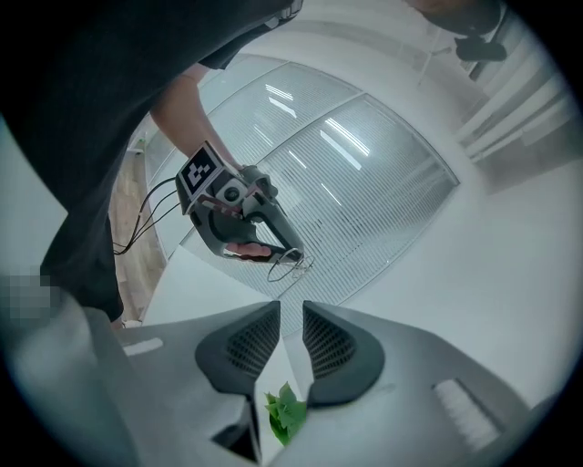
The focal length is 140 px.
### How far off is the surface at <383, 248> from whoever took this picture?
The surface at <383, 248> is at a depth of 682 mm.

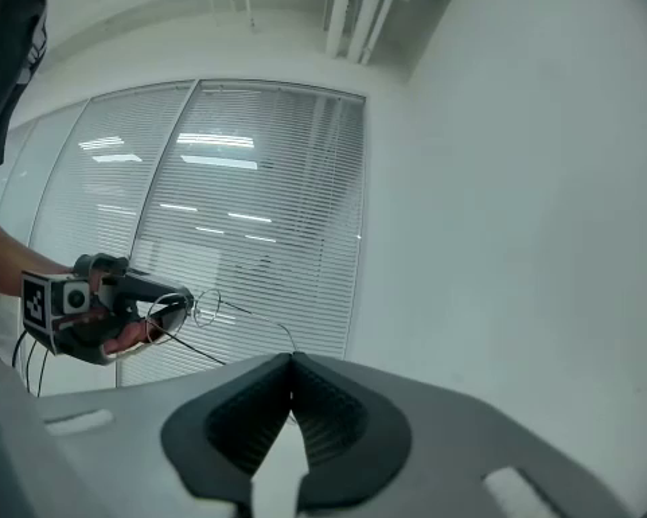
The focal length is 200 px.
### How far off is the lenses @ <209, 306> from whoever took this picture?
The lenses @ <209, 306> is at a depth of 734 mm.

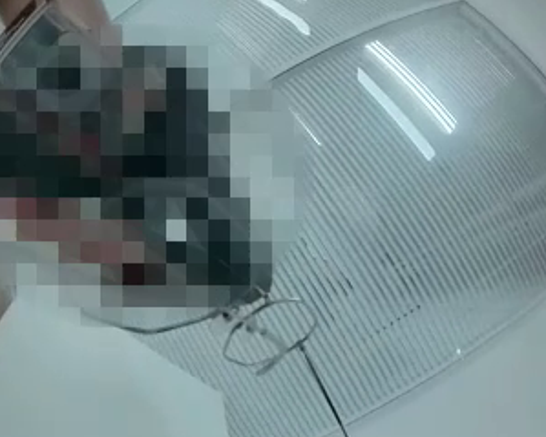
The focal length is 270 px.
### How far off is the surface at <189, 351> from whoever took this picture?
The surface at <189, 351> is at a depth of 732 mm.

